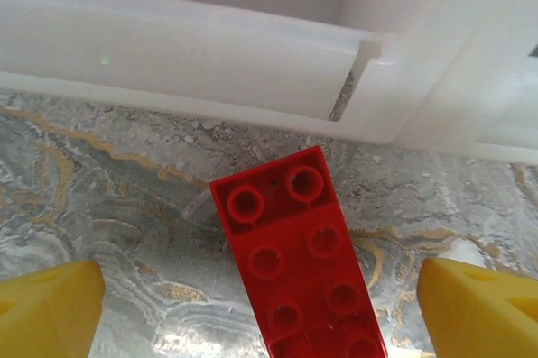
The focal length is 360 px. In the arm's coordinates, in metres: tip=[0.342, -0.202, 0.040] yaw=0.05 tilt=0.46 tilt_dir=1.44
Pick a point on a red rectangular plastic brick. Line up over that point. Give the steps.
Red rectangular plastic brick: pixel (299, 265)
Where the gripper would land: (258, 279)
Gap right in the picture ≈ 0.011 m
Gap up in the picture ≈ 0.003 m
Picture right, in the arm's axes = (cos(yaw), sin(yaw)) = (cos(0.05), sin(0.05)) = (0.999, 0.050)
Picture up, in the arm's axes = (-sin(yaw), cos(yaw)) = (-0.050, 0.999)
Move = gap right × picture right + gap up × picture up = 0.011 × (0.999, 0.050) + 0.003 × (-0.050, 0.999) = (0.011, 0.004) m
Target = tip + move = (0.342, -0.202) + (0.011, 0.004) = (0.353, -0.198) m
Distance to move = √(0.011² + 0.004²) = 0.012 m
Lined up before the move (within 0.02 m)? 0.012 < 0.02, so yes
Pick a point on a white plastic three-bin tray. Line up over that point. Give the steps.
White plastic three-bin tray: pixel (187, 49)
Where the gripper would land: (258, 279)
Gap right in the picture ≈ -0.016 m
Gap up in the picture ≈ 0.055 m
Picture right, in the arm's axes = (cos(yaw), sin(yaw)) = (cos(0.05), sin(0.05)) = (0.999, 0.050)
Picture up, in the arm's axes = (-sin(yaw), cos(yaw)) = (-0.050, 0.999)
Move = gap right × picture right + gap up × picture up = -0.016 × (0.999, 0.050) + 0.055 × (-0.050, 0.999) = (-0.019, 0.054) m
Target = tip + move = (0.342, -0.202) + (-0.019, 0.054) = (0.323, -0.148) m
Distance to move = √((-0.019)² + 0.054²) = 0.057 m
Lined up before the move (within 0.02 m)? 0.057 ≥ 0.02, so no
